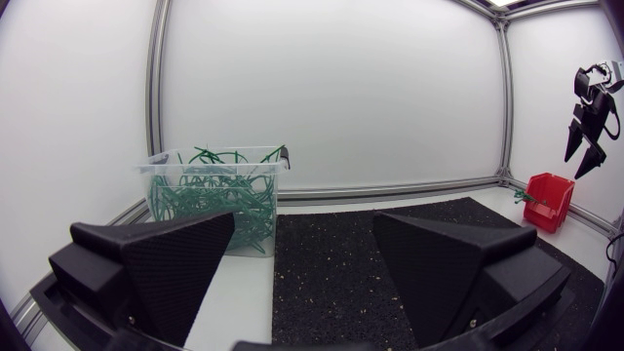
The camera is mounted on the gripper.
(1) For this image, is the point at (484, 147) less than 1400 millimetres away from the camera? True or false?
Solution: True
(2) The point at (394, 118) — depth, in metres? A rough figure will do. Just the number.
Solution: 0.63
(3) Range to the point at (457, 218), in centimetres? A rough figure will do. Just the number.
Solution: 44
